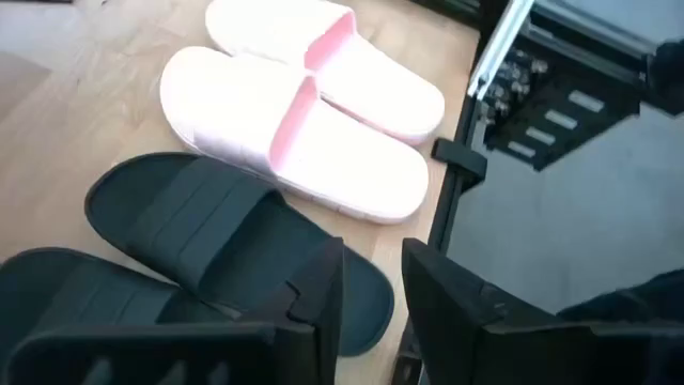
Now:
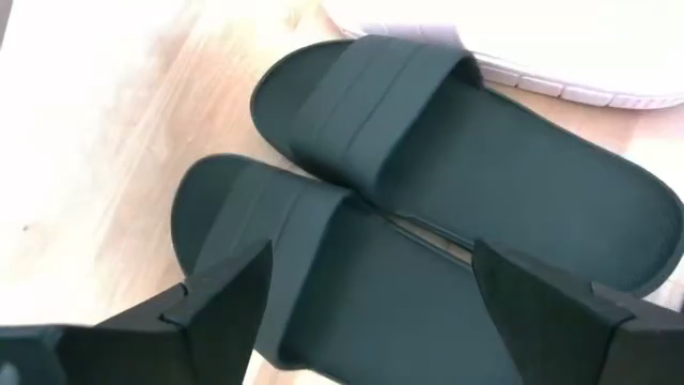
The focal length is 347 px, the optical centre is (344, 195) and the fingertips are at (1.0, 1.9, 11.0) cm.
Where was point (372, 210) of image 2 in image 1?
[196, 300]
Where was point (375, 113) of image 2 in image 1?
[203, 229]
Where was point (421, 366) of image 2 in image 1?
out of view
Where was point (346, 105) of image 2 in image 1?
[180, 219]
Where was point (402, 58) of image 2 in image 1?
[227, 186]
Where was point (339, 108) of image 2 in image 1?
[173, 221]
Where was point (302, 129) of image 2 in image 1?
[140, 235]
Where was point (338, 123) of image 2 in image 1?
[171, 233]
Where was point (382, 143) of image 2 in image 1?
[206, 253]
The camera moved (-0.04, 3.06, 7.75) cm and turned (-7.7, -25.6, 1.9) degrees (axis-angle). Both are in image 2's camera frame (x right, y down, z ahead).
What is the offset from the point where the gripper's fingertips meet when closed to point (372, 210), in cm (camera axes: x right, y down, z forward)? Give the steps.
Same point in image 1: (196, 300)
Lens distortion: small
Without the rotation = (196, 300) rotated by (7.7, 25.6, -1.9) degrees = (363, 246)
Parallax in y = 246 - 210 = 36 px
Pixels from centre = 246 - 195 = 51 px
Depth = (focal length × move down - pixels from centre × move ahead) / parallax = (347 × 3.06 - 51 × 7.75) / 36 = (1061.82 - 395.25) / 36 = 666.57 / 36 = 18.5 cm
Right of the camera = (x - centre x) × depth / focal length = (372 - 344) × 18.5 / 347 = 1.5 cm
Down from the camera = (y - centre y) × depth / focal length = (210 - 195) × 18.5 / 347 = 0.8 cm
From the fingertips = (right, down, depth) - fingertips = (1.5, 0.8, 18.5) - (1.0, 1.9, 11.0) = (0.5, -1.1, 7.5) cm
Between the fingers? no
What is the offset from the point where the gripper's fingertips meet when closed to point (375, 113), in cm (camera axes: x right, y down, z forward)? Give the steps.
Same point in image 1: (203, 229)
Lens distortion: small
Without the rotation = (203, 229) rotated by (7.7, 25.6, -1.9) degrees = (366, 183)
Parallax in y = 183 - 113 = 70 px
Pixels from centre = 183 - 195 = -12 px
Depth = (focal length × move down - pixels from centre × move ahead) / parallax = (347 × 3.06 - (-12) × 7.75) / 70 = (1061.82 - (-93)) / 70 = 1154.82 / 70 = 16.5 cm
Right of the camera = (x - centre x) × depth / focal length = (375 - 344) × 16.5 / 347 = 1.5 cm
Down from the camera = (y - centre y) × depth / focal length = (113 - 195) × 16.5 / 347 = -3.9 cm
From the fingertips = (right, down, depth) - fingertips = (1.5, -3.9, 16.5) - (1.0, 1.9, 11.0) = (0.5, -5.8, 5.5) cm
Between the fingers? no
